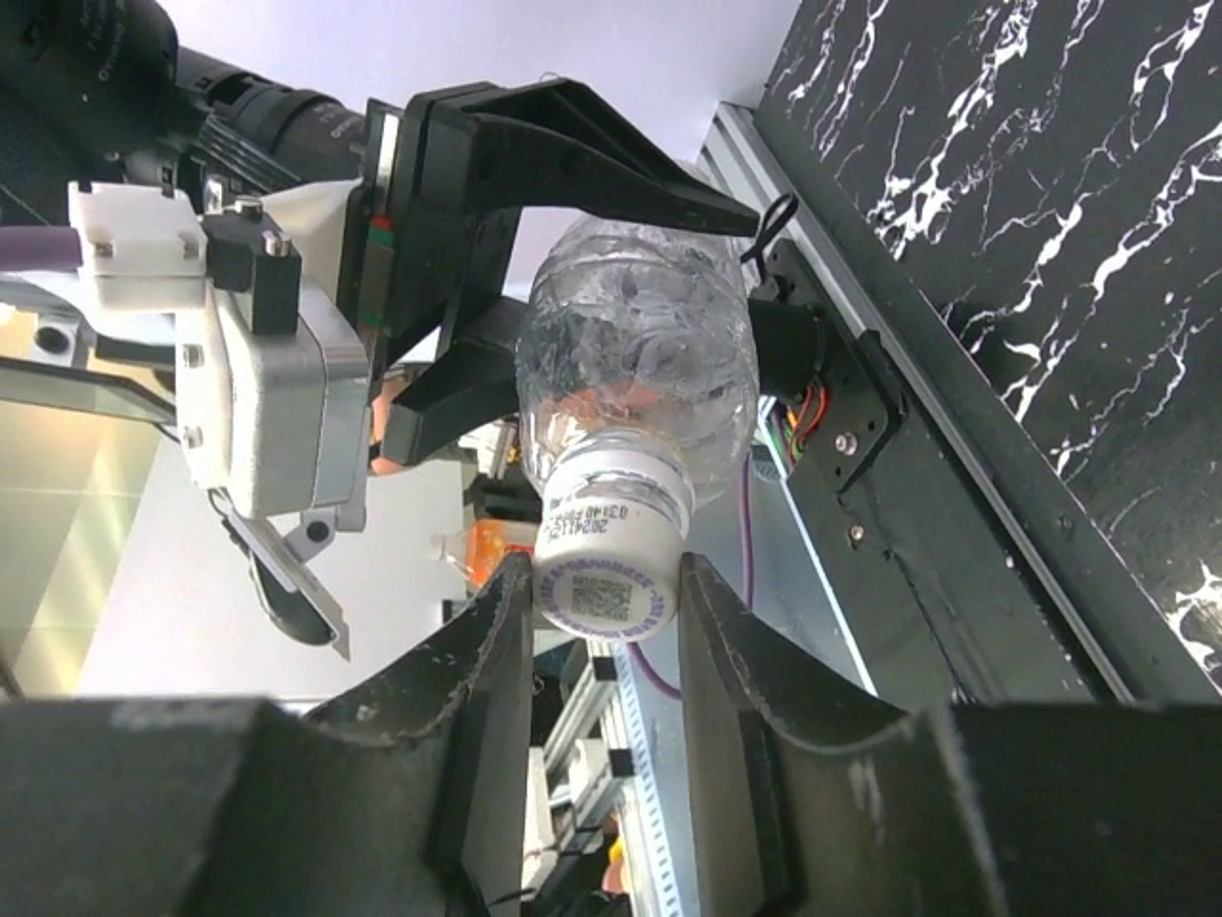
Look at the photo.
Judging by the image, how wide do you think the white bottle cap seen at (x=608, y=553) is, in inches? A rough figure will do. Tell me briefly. The real width of the white bottle cap seen at (x=608, y=553) is roughly 1 in.
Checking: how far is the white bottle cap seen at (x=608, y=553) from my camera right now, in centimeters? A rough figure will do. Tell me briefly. Along the camera's viewing axis, the white bottle cap seen at (x=608, y=553) is 13 cm out.
